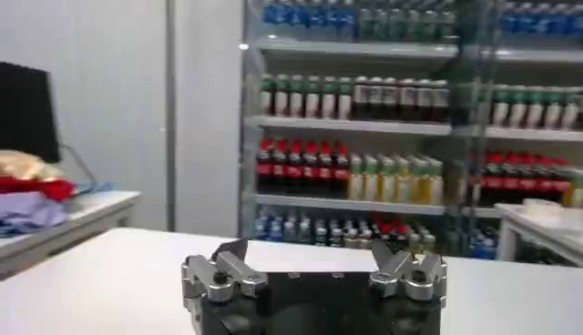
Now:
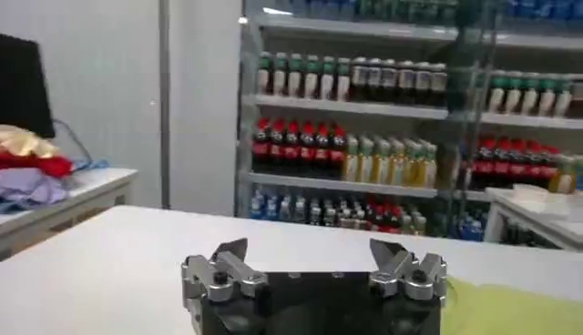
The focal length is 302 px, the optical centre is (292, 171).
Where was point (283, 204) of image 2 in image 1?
[288, 225]
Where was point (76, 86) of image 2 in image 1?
[86, 112]
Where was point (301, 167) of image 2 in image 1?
[306, 186]
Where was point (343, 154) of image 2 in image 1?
[348, 172]
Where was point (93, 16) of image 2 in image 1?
[103, 46]
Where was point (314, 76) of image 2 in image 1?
[316, 96]
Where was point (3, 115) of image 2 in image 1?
[10, 140]
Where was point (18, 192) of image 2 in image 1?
[18, 216]
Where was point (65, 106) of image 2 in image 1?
[74, 132]
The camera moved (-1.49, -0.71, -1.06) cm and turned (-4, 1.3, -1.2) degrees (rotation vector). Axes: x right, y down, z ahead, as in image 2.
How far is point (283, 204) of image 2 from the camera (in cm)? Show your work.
Same point in image 1: (288, 225)
Lens distortion: small
Corrected for the turn = (288, 225) rotated by (4, -1.3, 1.2) degrees = (280, 203)
Shift in x = 280 - 283 = -3 px, too small to triangulate
Depth by eye: about 142.8 cm
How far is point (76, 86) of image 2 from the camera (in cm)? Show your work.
Same point in image 1: (86, 112)
Lens distortion: small
Corrected for the turn = (86, 112) rotated by (4, -1.3, 1.2) degrees = (74, 84)
Shift in x = 74 - 76 = -2 px, too small to triangulate
Depth by eye: about 199.6 cm
